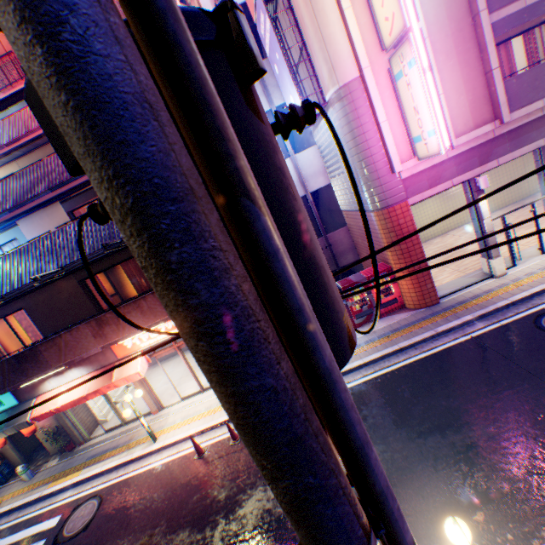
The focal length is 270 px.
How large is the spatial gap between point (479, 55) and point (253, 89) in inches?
492

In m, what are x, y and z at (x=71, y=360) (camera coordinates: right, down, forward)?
(-7.64, 3.36, 10.38)

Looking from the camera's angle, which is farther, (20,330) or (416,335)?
(20,330)

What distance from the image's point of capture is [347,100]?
954cm

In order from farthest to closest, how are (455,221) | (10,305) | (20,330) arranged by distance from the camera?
1. (455,221)
2. (20,330)
3. (10,305)

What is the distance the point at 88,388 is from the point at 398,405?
38.5ft

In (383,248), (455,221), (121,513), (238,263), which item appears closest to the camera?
(238,263)

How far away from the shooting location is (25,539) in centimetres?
930

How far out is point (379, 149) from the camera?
9773 mm

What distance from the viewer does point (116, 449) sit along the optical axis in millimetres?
11469

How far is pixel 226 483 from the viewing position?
26.1 feet

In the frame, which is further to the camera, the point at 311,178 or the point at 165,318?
the point at 311,178

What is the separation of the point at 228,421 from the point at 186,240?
37.3 feet

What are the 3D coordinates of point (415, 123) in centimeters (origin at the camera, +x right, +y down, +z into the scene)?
(464, -481, 882)

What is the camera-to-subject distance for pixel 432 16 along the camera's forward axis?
8.90 metres

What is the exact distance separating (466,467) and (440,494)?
0.83 meters

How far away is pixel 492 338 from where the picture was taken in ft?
28.4

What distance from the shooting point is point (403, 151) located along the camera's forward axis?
9828mm

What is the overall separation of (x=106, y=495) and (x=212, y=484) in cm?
454

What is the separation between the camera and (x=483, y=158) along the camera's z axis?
10.0 m

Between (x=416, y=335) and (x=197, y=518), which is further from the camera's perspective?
(x=416, y=335)

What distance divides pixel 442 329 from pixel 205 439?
30.9ft

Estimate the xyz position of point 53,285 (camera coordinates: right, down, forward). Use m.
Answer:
(-8.86, 0.53, 11.01)
